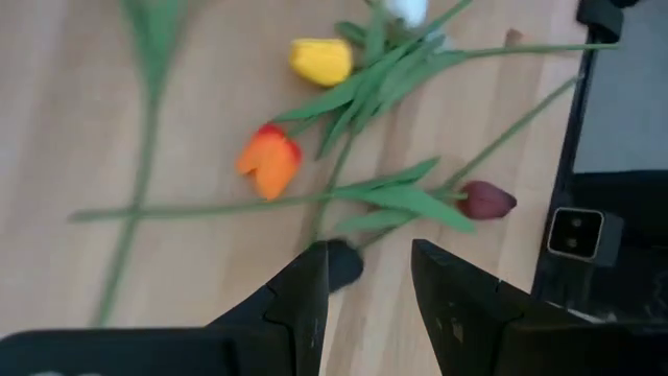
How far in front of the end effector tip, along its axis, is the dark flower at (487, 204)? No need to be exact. approx. 0.16 metres
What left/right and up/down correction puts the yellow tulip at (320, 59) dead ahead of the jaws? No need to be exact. 0.02 metres to the left; 0.06 metres up
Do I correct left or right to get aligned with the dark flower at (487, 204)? right
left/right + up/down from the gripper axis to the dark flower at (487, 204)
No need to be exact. 0.11 metres to the right; 0.05 metres down
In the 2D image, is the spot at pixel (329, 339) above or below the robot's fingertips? below
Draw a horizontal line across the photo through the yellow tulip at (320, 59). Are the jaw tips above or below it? below
